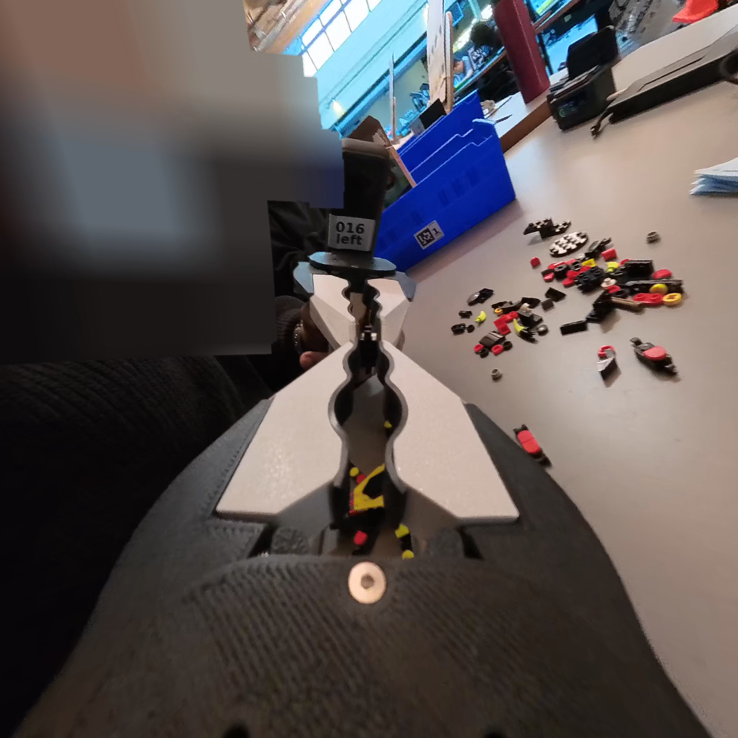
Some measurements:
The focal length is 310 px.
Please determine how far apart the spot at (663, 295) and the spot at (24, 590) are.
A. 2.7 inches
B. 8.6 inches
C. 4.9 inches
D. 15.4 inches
D

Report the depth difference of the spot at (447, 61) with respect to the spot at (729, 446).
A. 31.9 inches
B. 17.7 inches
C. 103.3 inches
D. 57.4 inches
A

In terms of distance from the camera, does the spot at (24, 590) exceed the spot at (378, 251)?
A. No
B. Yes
A

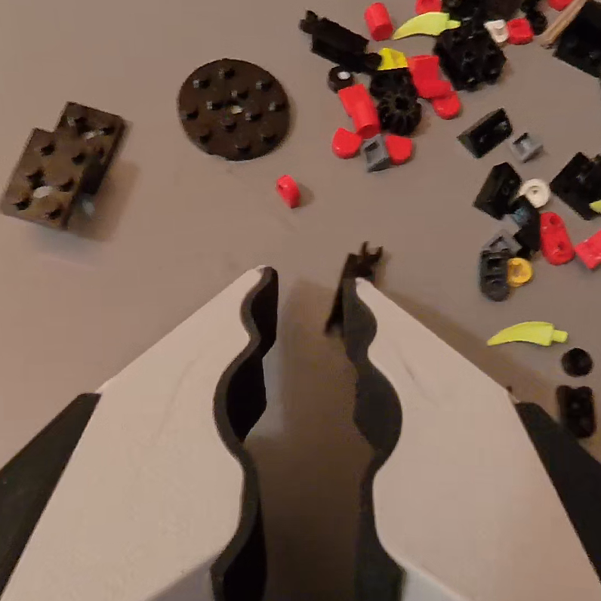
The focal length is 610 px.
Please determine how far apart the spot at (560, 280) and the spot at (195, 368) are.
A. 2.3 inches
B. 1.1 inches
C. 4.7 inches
C

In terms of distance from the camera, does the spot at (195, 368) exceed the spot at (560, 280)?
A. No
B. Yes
A

